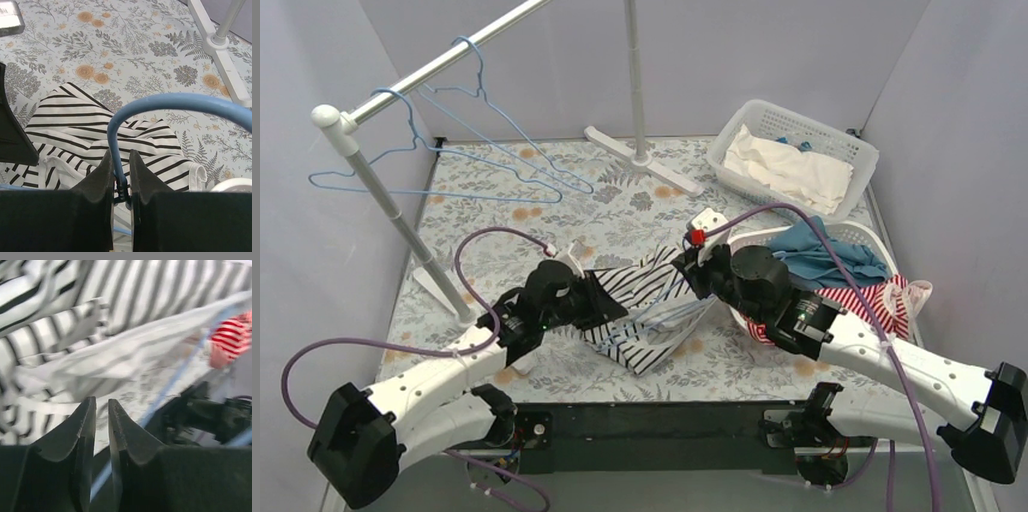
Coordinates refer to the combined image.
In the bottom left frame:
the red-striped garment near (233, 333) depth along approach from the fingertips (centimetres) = 18.1
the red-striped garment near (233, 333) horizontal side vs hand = right
